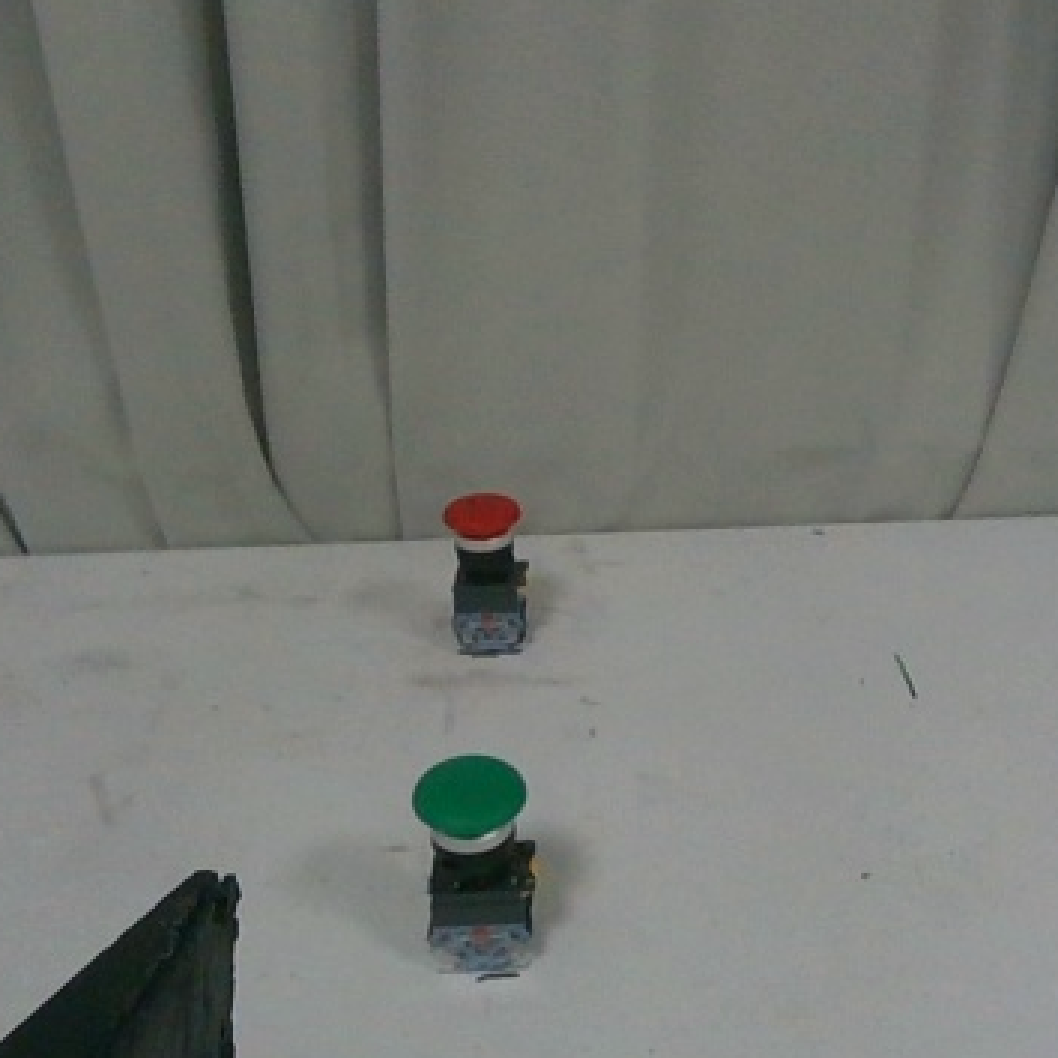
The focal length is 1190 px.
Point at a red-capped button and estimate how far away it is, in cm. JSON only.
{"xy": [479, 518], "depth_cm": 58.3}
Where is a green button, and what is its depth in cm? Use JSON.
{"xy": [467, 796], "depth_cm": 40.1}
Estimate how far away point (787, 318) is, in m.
0.634
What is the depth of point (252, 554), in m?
0.712
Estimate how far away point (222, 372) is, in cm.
63.2
